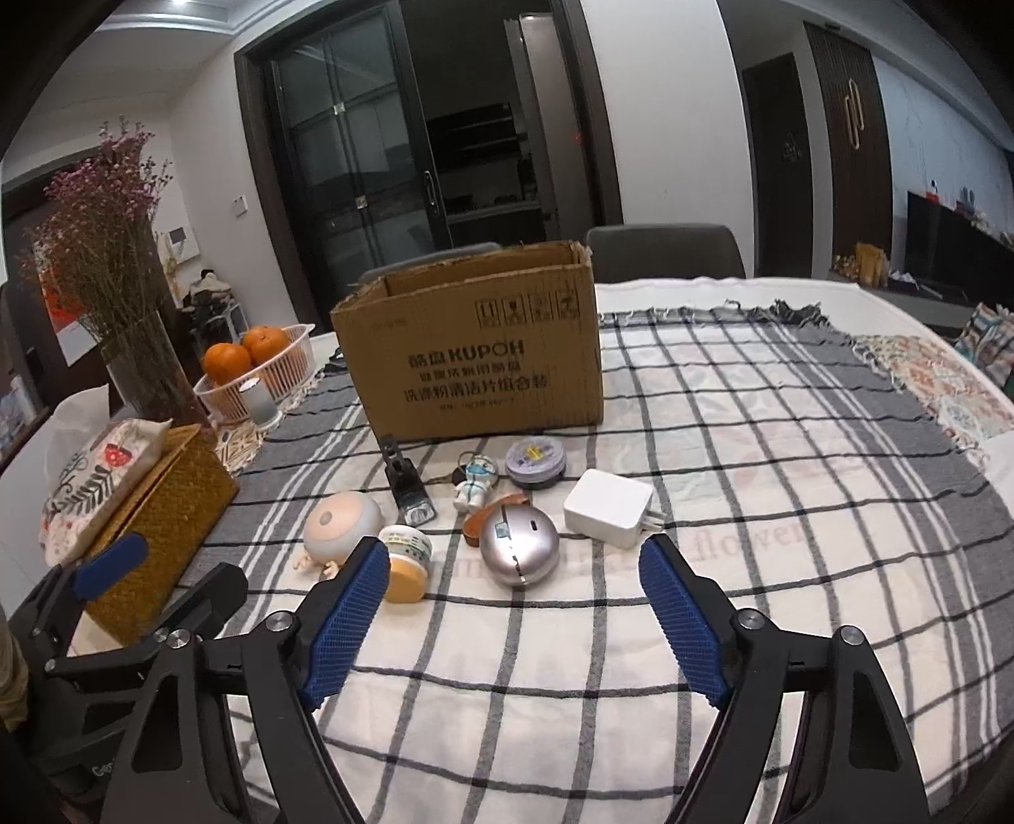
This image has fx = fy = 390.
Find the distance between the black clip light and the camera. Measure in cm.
Approx. 30.9 cm
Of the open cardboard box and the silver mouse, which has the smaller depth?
The silver mouse
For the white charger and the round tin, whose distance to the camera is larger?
The round tin
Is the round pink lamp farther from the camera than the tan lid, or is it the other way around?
The round pink lamp
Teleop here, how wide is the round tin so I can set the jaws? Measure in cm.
Approx. 4.9 cm
